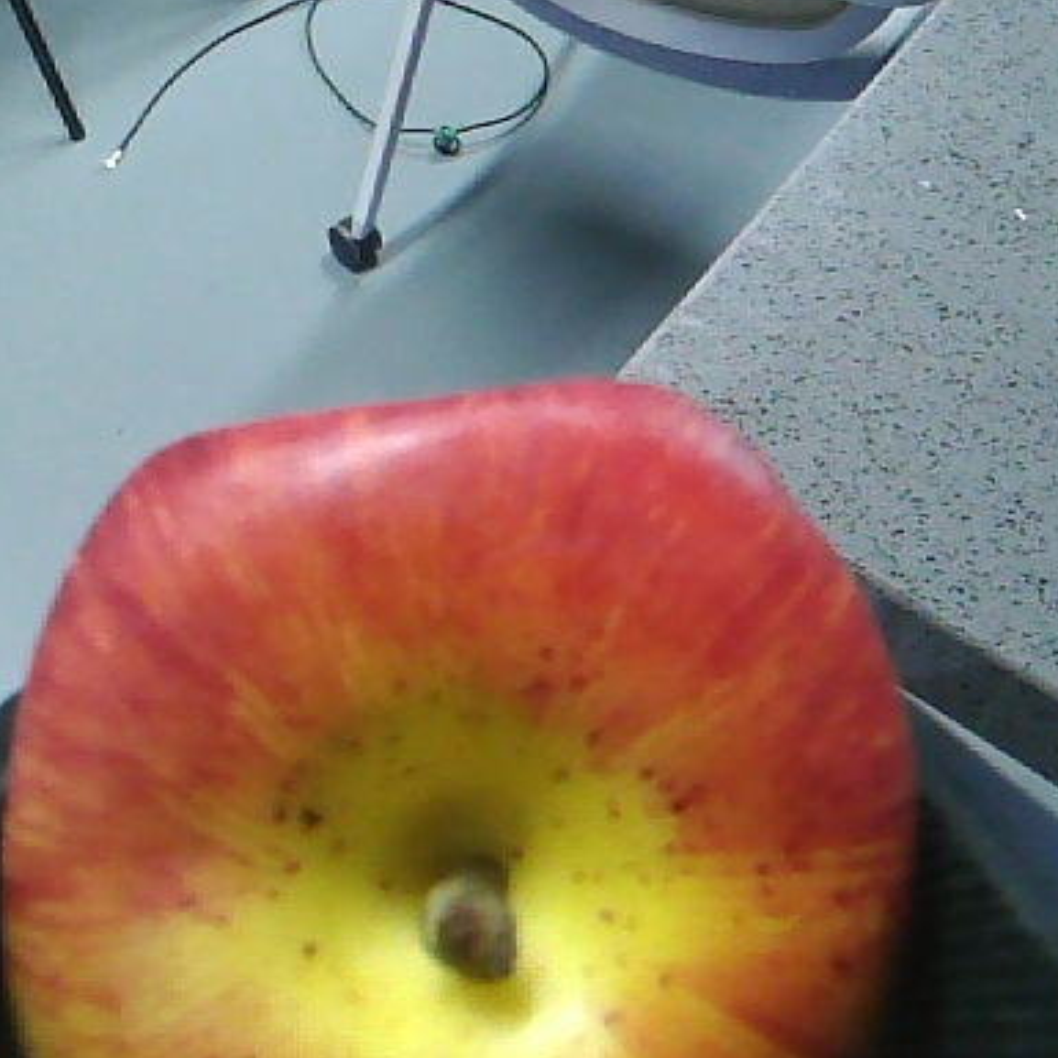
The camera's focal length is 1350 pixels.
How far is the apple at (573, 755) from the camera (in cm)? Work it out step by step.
Physical size ~ 6.0 cm
Edges: (12, 755), (910, 755)
Size in the image = 910 - 12 = 898 px
Depth = focal length * physical size / size in the image = 1350 * 6.0 / 898 = 9.0 cm
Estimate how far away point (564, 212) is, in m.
1.575
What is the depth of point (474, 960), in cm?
8.6
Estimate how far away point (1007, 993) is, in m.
0.079
